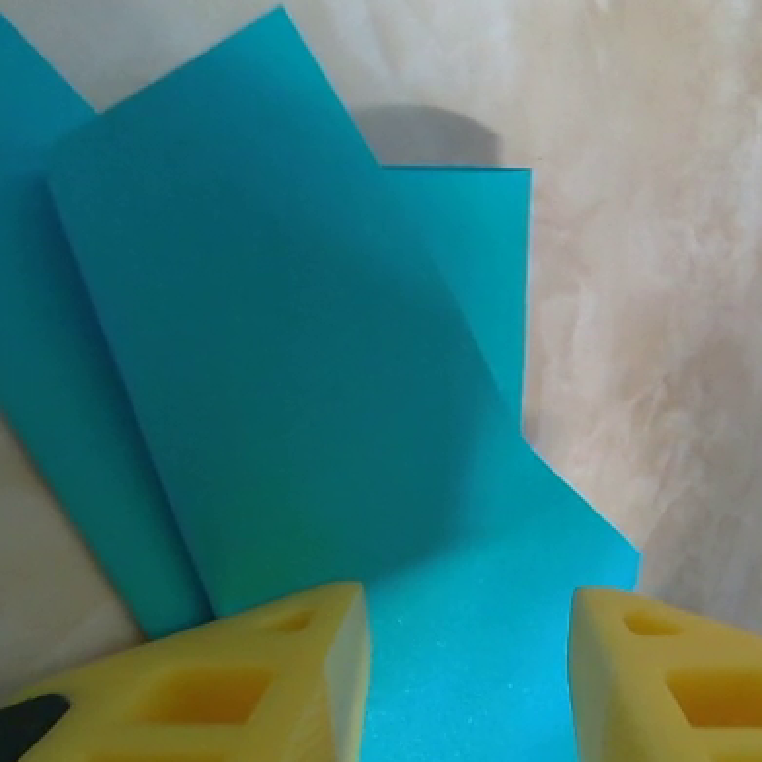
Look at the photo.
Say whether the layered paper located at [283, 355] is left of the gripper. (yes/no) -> yes
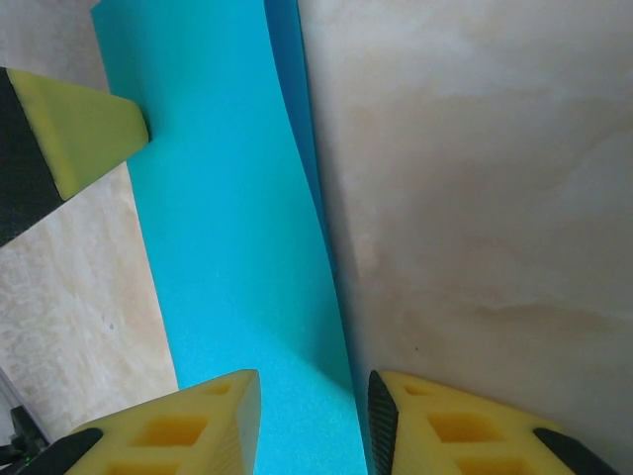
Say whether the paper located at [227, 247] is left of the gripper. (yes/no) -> yes
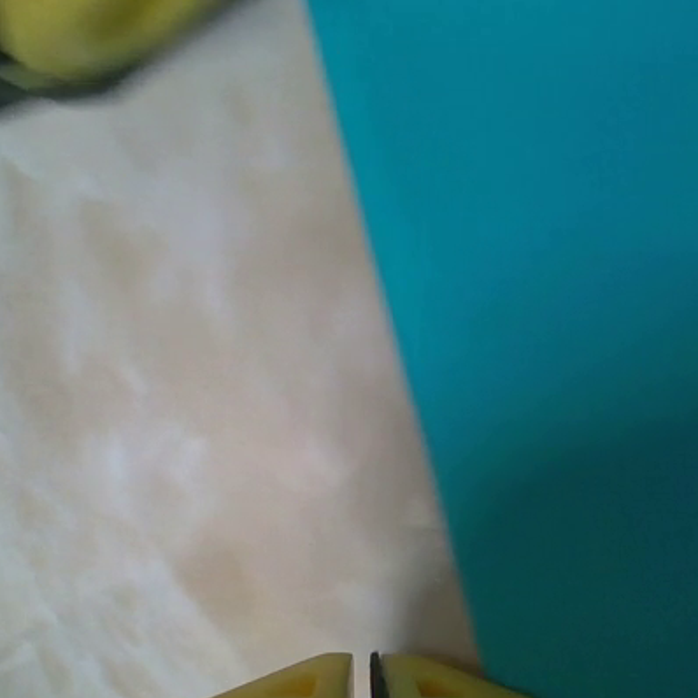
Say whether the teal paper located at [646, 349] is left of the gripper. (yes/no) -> no
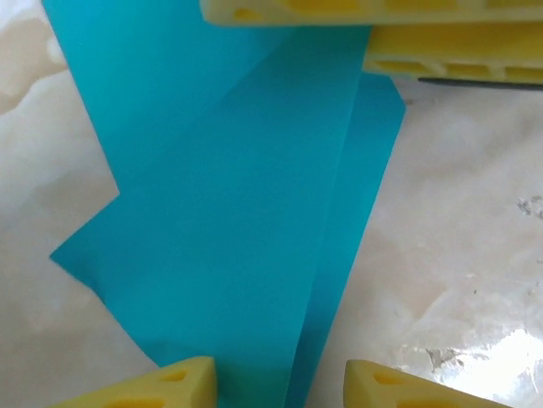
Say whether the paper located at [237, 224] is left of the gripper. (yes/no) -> yes
